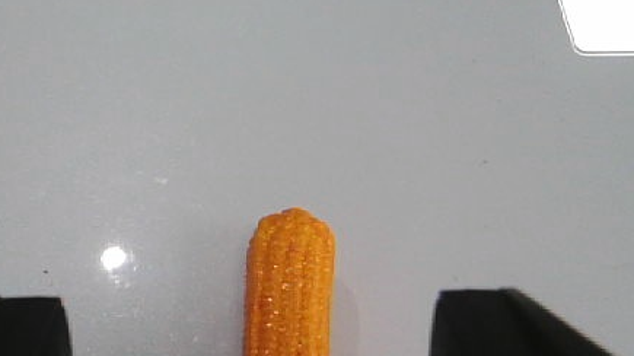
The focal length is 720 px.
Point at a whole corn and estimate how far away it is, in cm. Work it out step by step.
Position in the image: (292, 248)
Edges: (244, 349), (329, 353)
Size in pixels = sqrt((329 - 244)**2 + (353 - 349)**2) = 85 px
Physical size ~ 4.0 cm
Depth = focal length * physical size / size in pixels = 720 * 4.0 / 85 = 33.9 cm
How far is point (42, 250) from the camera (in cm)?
42.3
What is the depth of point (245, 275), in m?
0.406
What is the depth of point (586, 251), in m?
0.403
